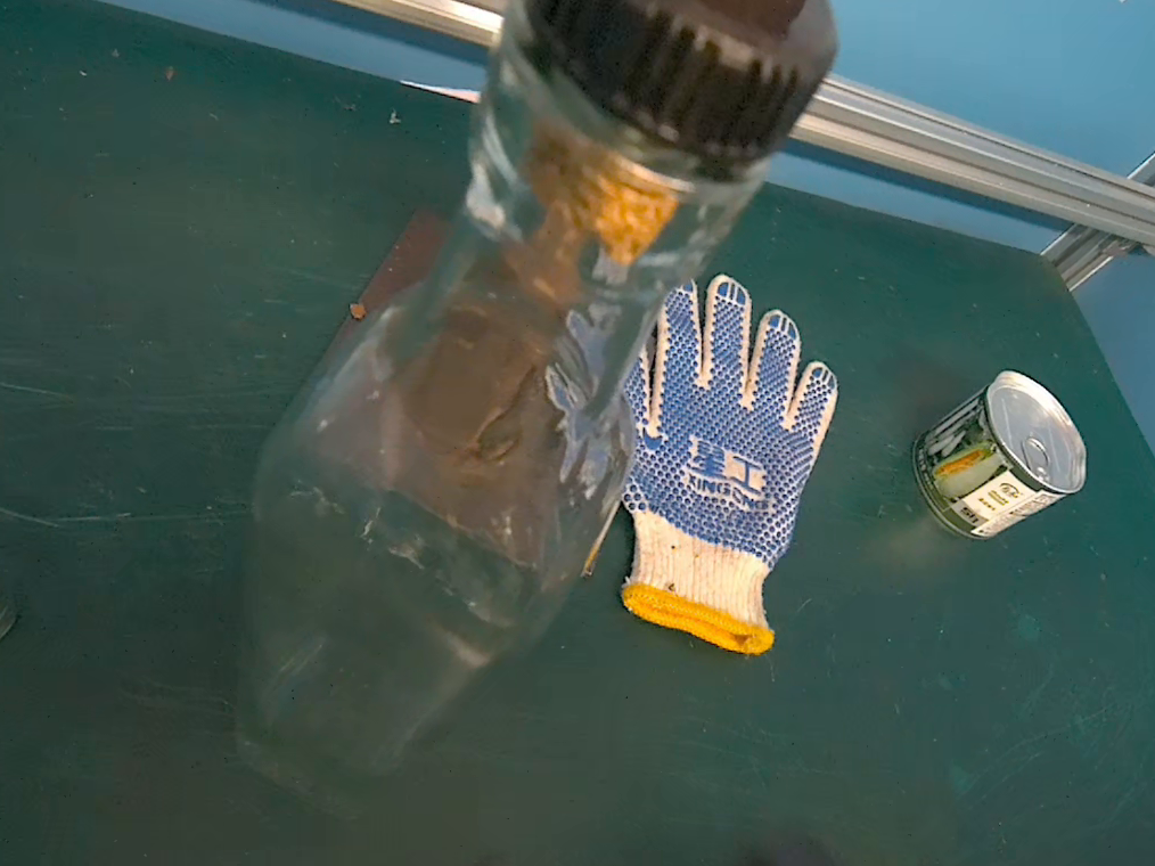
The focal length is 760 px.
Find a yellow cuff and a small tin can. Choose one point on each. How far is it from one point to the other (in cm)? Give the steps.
Yellow cuff: pixel (649, 602), depth ≈ 32.9 cm
Small tin can: pixel (998, 459), depth ≈ 41.5 cm
Difference across the image ≈ 19.7 cm
Depth difference = 41.5 - 32.9 = 8.6 cm
Total distance = sqrt(difference across the image^2 + depth difference^2) = sqrt(19.7^2 + 8.6^2) = 21.5 cm
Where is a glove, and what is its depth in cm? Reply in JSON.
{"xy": [732, 431], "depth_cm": 39.5}
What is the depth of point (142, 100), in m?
0.34
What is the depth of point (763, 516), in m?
0.37
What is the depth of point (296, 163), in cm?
36.4
